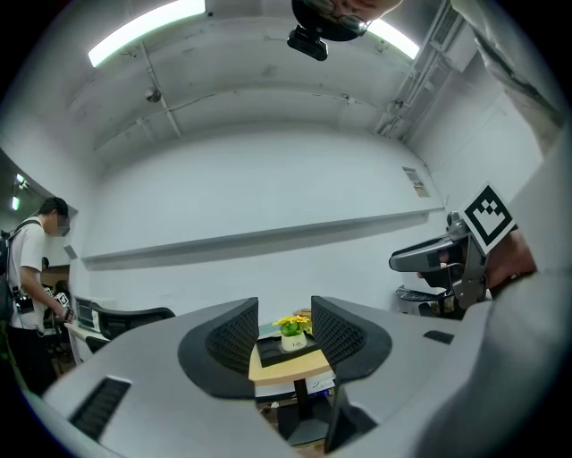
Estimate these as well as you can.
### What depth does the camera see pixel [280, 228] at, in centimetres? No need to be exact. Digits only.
104

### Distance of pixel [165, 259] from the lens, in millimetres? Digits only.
989

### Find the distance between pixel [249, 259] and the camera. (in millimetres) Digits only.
1074

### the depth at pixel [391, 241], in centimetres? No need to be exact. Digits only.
125

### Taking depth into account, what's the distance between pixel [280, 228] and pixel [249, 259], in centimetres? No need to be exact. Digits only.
36

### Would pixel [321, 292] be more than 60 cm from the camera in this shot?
yep

